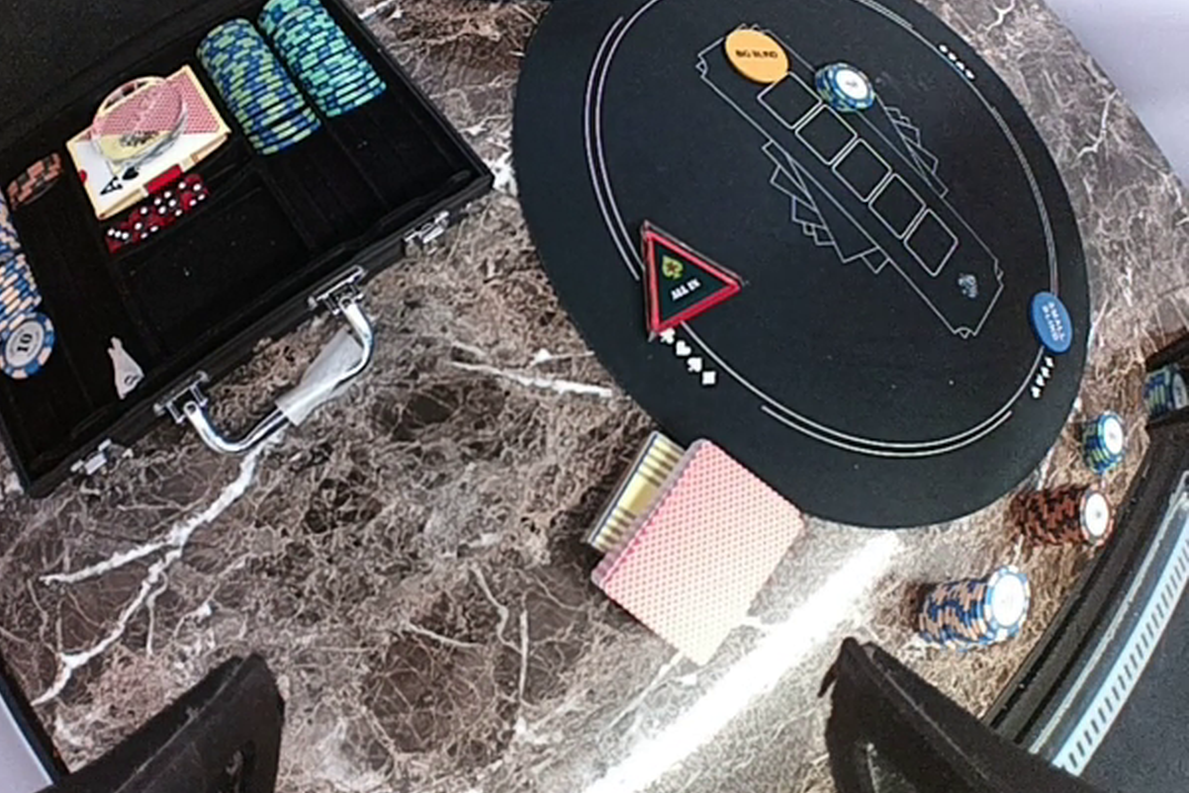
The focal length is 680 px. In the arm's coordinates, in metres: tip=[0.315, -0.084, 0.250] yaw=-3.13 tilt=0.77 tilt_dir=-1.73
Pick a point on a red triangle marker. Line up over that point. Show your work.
Red triangle marker: pixel (685, 279)
Where the gripper would land: (476, 610)
Error right in the image: about 0.115 m
Error up in the image: about 0.176 m
Image right, in the arm's axes = (cos(yaw), sin(yaw)) = (cos(-3.13), sin(-3.13)) = (-1.000, -0.012)
Image up, in the arm's axes = (-sin(yaw), cos(yaw)) = (0.012, -1.000)
Move = error right * image right + error up * image up = 0.115 * (-1.000, -0.012) + 0.176 * (0.012, -1.000) = (-0.113, -0.177) m
New position = tip + move = (0.315, -0.084) + (-0.113, -0.177) = (0.202, -0.261) m
Length of the move = sqrt((-0.113)^2 + (-0.177)^2) = 0.210 m
Already lined up (within 0.02 m)? 0.210 >= 0.02, so no
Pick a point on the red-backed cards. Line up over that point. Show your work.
Red-backed cards: pixel (699, 544)
Where the gripper would land: (476, 610)
Error right in the image: about 0.101 m
Error up in the image: about 0.029 m
Image right, in the arm's axes = (cos(yaw), sin(yaw)) = (cos(-3.13), sin(-3.13)) = (-1.000, -0.012)
Image up, in the arm's axes = (-sin(yaw), cos(yaw)) = (0.012, -1.000)
Move = error right * image right + error up * image up = 0.101 * (-1.000, -0.012) + 0.029 * (0.012, -1.000) = (-0.101, -0.030) m
New position = tip + move = (0.315, -0.084) + (-0.101, -0.030) = (0.214, -0.114) m
Length of the move = sqrt((-0.101)^2 + (-0.030)^2) = 0.105 m
Already lined up (within 0.02 m)? 0.105 >= 0.02, so no
